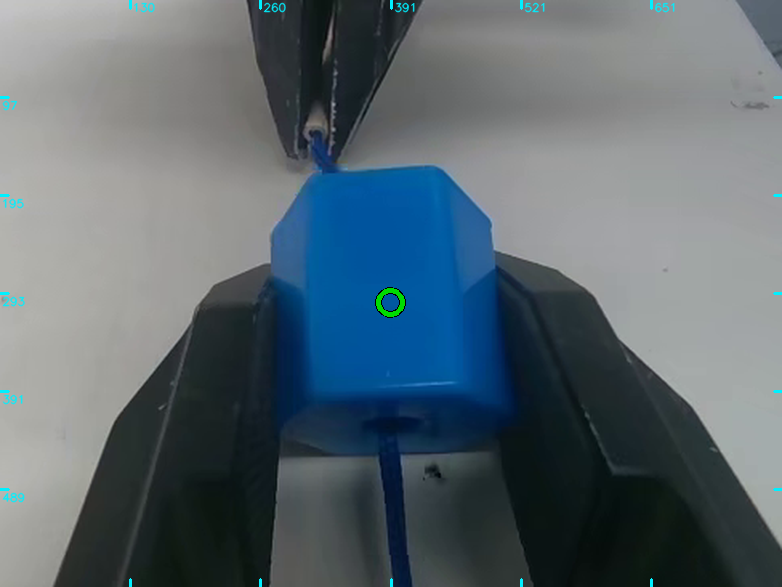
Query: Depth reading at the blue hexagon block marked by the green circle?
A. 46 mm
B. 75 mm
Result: B
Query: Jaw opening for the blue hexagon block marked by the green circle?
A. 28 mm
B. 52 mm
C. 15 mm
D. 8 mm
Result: A
